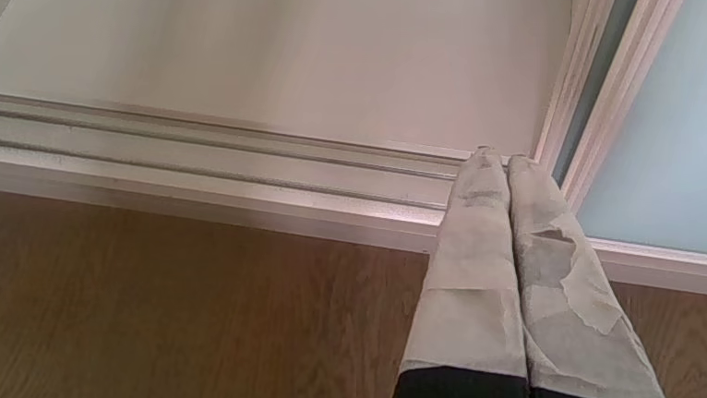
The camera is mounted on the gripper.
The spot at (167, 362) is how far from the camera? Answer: 67.1 cm
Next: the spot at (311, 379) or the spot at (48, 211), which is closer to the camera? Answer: the spot at (311, 379)
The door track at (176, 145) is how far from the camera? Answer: 71.3 cm
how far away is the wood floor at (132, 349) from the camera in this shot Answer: 68.1 cm
